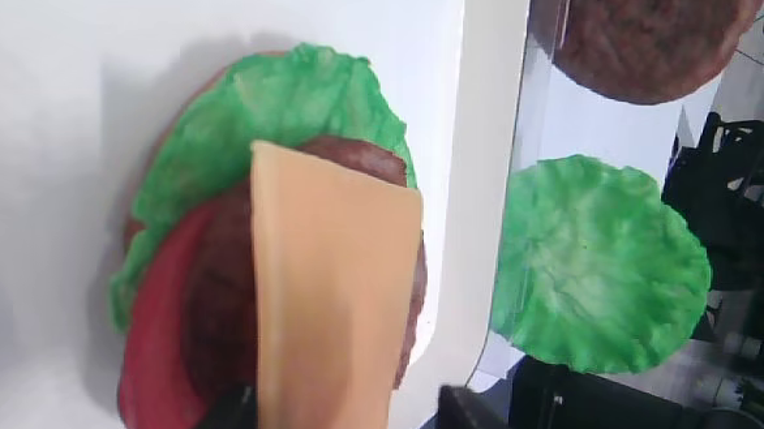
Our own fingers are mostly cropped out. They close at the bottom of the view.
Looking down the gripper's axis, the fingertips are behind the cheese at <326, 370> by 0.6 inches.
